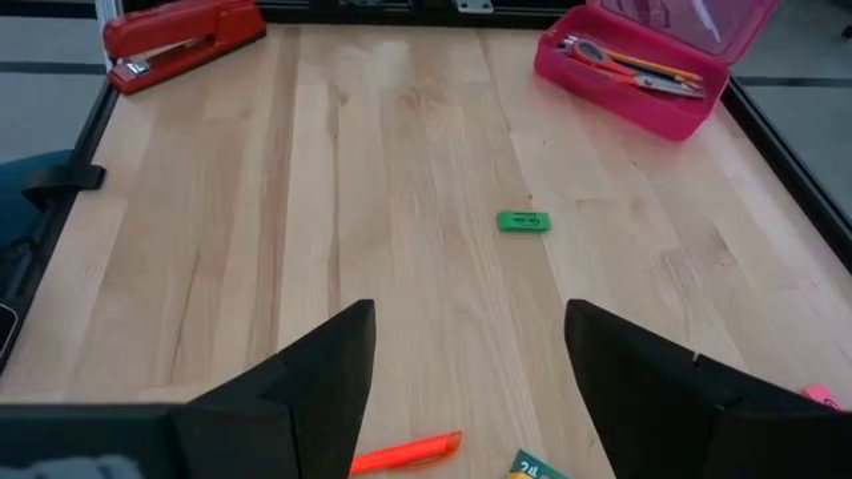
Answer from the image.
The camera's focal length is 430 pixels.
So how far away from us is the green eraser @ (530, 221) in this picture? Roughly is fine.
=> 406 mm.
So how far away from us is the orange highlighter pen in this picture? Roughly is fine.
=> 285 mm.
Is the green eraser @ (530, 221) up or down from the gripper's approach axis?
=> Down.
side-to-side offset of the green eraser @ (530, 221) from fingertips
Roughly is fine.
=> Right by 86 mm.
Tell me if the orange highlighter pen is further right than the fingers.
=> No.
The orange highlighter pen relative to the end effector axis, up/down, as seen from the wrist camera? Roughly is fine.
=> Down by 176 mm.
